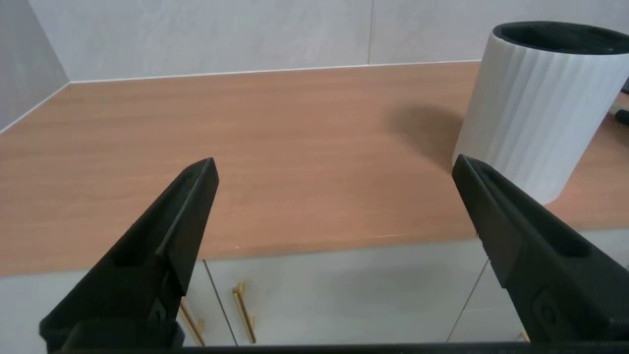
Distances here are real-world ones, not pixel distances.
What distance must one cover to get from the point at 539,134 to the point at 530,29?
0.145 meters

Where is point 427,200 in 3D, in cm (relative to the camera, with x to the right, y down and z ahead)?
(16.0, 2.6, 44.1)

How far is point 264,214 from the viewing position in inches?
16.52

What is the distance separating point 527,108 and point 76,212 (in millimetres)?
586

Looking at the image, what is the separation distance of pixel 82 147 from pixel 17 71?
28.5 centimetres

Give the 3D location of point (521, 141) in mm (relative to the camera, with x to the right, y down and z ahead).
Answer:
(253, -49, 379)

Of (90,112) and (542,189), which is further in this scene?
(90,112)

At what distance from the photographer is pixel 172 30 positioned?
752 mm

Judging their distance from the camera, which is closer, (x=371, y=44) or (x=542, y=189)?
(x=542, y=189)

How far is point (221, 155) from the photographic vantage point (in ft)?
1.730

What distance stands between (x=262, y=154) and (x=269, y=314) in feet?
0.835

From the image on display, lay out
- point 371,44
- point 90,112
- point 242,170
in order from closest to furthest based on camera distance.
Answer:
1. point 242,170
2. point 90,112
3. point 371,44

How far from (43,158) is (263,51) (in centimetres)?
52.4

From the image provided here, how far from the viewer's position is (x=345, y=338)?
0.579m

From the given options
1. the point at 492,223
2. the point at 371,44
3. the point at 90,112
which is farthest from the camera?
the point at 371,44

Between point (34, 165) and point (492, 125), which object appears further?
point (34, 165)

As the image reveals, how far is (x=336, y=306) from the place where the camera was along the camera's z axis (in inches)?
19.57

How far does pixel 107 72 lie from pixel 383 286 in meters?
0.830

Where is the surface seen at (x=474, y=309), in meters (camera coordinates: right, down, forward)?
(0.292, 0.230, 0.565)

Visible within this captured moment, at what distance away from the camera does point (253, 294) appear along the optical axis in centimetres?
44.6

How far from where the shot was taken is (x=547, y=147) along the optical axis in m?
0.371

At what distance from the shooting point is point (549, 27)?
404 millimetres

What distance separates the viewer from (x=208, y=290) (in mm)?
427
